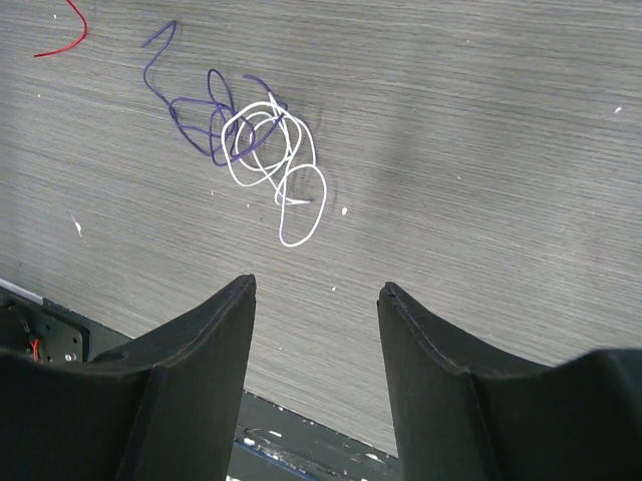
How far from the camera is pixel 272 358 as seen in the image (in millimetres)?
343

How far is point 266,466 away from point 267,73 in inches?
13.77

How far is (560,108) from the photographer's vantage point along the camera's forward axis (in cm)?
22.7

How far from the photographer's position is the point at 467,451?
2.51 inches

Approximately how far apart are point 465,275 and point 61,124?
378mm

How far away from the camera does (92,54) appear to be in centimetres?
33.2

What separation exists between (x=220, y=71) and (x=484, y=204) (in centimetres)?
21.4

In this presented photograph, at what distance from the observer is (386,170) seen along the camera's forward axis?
0.270 m

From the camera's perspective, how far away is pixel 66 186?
380 millimetres

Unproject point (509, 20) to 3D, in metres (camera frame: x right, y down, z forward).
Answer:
(0.108, -0.127, 0.225)

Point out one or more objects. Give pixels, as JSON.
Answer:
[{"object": "white cable", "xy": [271, 150]}, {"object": "purple cable", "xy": [191, 110]}]

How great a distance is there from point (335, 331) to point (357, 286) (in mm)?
44

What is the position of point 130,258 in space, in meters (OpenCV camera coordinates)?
(-0.183, 0.017, 0.373)

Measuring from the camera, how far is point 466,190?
0.255m

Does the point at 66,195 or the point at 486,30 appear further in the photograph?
the point at 66,195

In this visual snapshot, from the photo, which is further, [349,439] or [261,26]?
[349,439]

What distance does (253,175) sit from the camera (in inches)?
12.07

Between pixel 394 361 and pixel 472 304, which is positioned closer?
pixel 394 361
